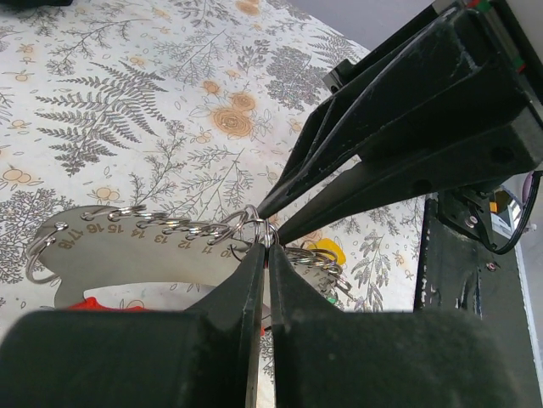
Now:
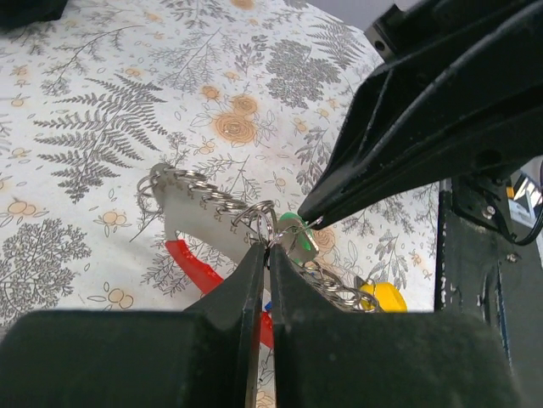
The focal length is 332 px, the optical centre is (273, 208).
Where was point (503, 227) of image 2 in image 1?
[484, 237]
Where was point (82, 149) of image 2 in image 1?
[82, 126]
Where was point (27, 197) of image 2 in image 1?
[23, 166]
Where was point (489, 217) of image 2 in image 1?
[472, 226]
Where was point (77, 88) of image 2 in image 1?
[81, 71]
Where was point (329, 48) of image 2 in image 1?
[328, 58]
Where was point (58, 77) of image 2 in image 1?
[64, 59]
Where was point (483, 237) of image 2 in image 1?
[464, 245]
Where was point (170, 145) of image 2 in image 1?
[167, 132]
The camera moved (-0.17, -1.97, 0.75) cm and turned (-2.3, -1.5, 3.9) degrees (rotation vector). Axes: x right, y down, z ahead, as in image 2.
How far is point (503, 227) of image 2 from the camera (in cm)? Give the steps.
Same point in image 1: (484, 237)
Lens distortion: small
With the camera's turn undone = (484, 237) rotated by (2.3, 1.5, -3.9) degrees = (497, 209)
Parallax in y = 209 − 227 = -18 px
Pixels from centre = 209 − 208 = 1 px
Depth = (focal length × move down − pixels from centre × move ahead) / parallax = (332 × (-1.97) − 1 × 0.75) / (-18) = (-654.04 − 0.75) / (-18) = -654.79 / (-18) = 36.4 cm
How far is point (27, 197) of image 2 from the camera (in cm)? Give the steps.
Same point in image 1: (23, 166)
Lens distortion: small
With the camera's turn undone = (23, 166) rotated by (2.3, 1.5, -3.9) degrees = (33, 170)
Parallax in y = 170 − 197 = -27 px
Pixels from centre = 170 − 208 = -38 px
Depth = (focal length × move down − pixels from centre × move ahead) / parallax = (332 × (-1.97) − (-38) × 0.75) / (-27) = (-654.04 − (-28.5)) / (-27) = -625.54 / (-27) = 23.2 cm
